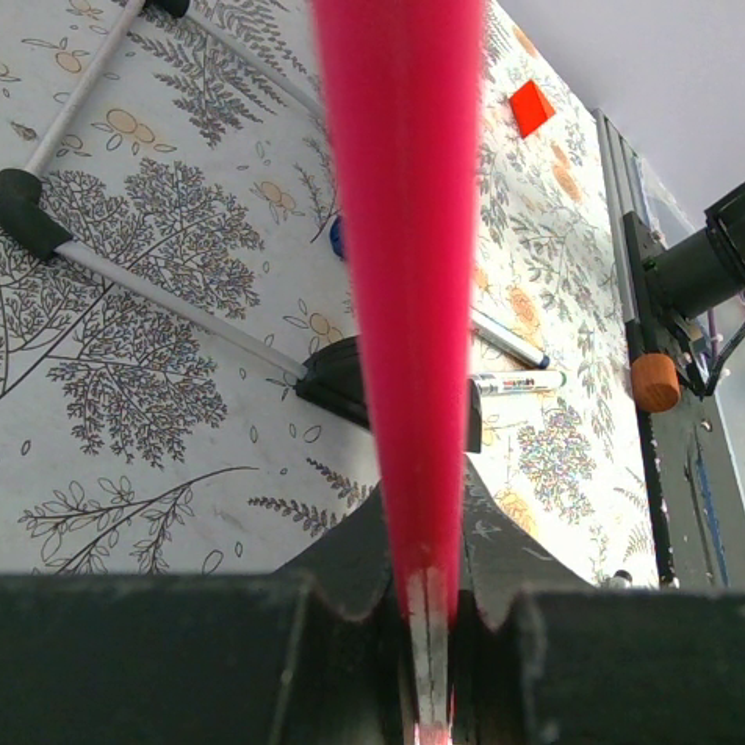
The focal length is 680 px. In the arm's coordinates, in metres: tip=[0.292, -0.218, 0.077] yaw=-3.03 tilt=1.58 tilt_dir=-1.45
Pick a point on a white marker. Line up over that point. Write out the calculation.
White marker: pixel (523, 382)
Going straight down, the gripper lands at: (259, 569)
Gap right in the picture ≈ 0.123 m
Gap up in the picture ≈ 0.139 m
Picture right, in the arm's axes = (cos(yaw), sin(yaw)) = (cos(-3.03), sin(-3.03)) = (-0.994, -0.111)
Picture up, in the arm's axes = (-sin(yaw), cos(yaw)) = (0.111, -0.994)
Move = gap right × picture right + gap up × picture up = 0.123 × (-0.994, -0.111) + 0.139 × (0.111, -0.994) = (-0.107, -0.152) m
Goal = tip + move = (0.292, -0.218) + (-0.107, -0.152) = (0.185, -0.370) m
Length of the move = √((-0.107)² + (-0.152)²) = 0.186 m
Already lined up (within 0.02 m)? 0.186 ≥ 0.02, so no
